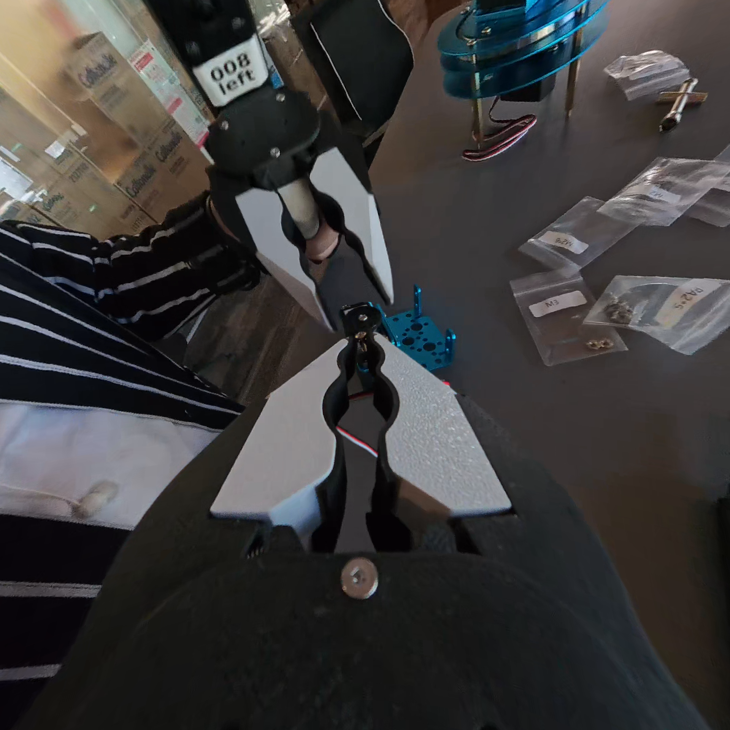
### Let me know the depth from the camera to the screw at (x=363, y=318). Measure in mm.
169 mm.

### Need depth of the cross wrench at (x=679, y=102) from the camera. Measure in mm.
211 mm.

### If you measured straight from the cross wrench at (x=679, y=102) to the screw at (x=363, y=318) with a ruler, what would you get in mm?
271 mm.

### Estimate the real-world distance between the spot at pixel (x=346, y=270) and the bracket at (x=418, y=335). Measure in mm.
114 mm.

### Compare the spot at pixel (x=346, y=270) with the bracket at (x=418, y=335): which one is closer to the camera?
The bracket at (x=418, y=335).

